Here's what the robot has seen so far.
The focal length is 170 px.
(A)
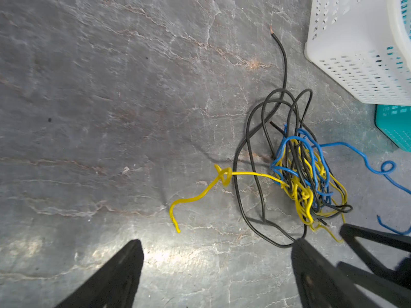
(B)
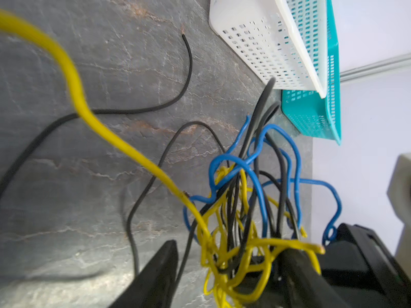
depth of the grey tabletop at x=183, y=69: 201 millimetres.
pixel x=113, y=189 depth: 148 millimetres.
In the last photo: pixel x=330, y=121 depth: 330 millimetres.
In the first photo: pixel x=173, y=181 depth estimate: 161 millimetres.
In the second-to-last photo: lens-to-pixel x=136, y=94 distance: 146 millimetres.
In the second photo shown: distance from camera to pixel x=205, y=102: 225 millimetres.
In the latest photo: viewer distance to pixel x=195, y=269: 204 millimetres.
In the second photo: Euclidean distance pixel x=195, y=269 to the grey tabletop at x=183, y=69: 215 millimetres.
